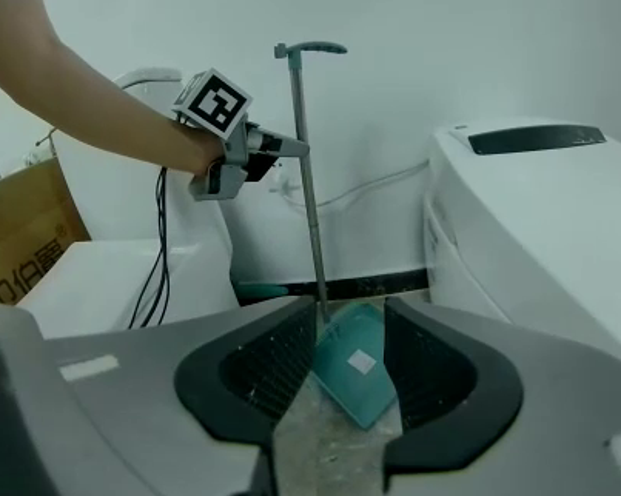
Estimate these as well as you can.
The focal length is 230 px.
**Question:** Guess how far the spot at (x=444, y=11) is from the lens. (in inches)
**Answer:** 10.2 in

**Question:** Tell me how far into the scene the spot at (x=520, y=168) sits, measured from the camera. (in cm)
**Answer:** 20.6 cm

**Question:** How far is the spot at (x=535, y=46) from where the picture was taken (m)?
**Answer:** 0.244 m

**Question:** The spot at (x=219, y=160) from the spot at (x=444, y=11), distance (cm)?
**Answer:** 52.7 cm

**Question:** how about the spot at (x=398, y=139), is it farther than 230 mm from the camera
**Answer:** yes

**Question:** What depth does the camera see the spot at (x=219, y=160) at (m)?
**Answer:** 0.276 m

